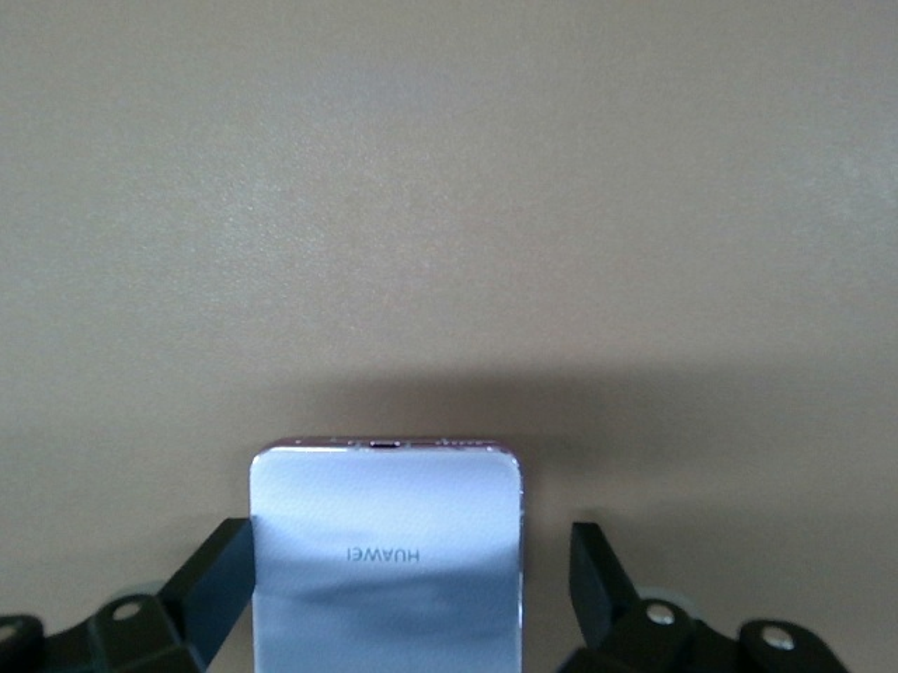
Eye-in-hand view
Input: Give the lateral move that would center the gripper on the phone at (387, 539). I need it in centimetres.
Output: left 0.7
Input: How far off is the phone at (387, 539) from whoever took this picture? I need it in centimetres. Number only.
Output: 14.6
